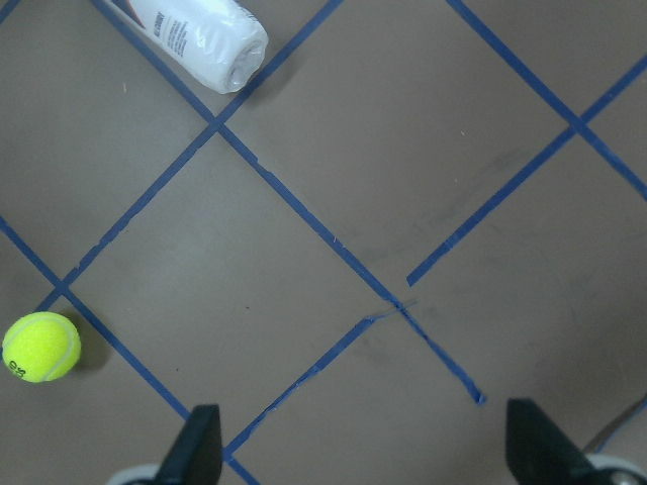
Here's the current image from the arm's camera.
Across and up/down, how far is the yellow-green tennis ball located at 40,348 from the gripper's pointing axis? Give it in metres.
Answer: Move the gripper 0.284 m to the left and 0.070 m down.
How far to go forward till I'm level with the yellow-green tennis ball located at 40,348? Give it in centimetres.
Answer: 27.3 cm.
